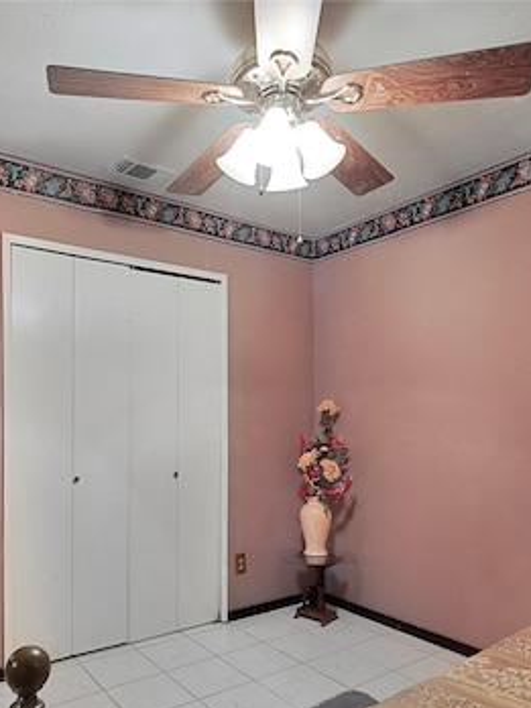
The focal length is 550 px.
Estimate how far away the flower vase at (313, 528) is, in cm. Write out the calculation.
Endpoints: (314, 497), (318, 557)
Physical size ~ 38.5 cm
Size in pixels = sqrt((318 - 314)**2 + (557 - 497)**2) = 60 px
Depth = focal length * physical size / size in pixels = 550 * 38.5 / 60 = 352.9 cm
